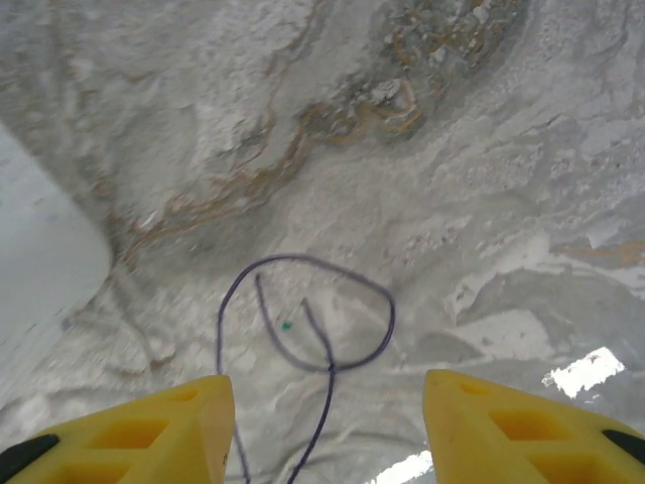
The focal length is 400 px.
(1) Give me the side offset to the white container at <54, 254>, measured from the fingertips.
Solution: 3.7 in left, more or less.
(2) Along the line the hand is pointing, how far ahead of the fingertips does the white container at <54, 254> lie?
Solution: The white container at <54, 254> is 2.1 in ahead.
